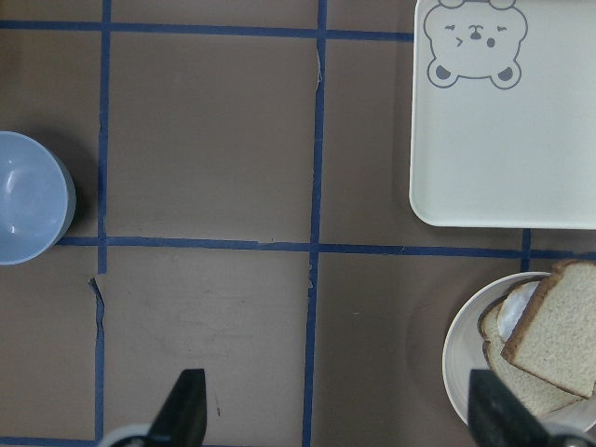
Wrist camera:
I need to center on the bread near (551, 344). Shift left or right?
right

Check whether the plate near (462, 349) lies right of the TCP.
Yep

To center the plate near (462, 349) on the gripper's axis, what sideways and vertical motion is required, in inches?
right by 6.8, down by 4.7

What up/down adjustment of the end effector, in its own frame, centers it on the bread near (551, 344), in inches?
down by 3.9

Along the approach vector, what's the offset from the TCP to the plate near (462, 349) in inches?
12.6

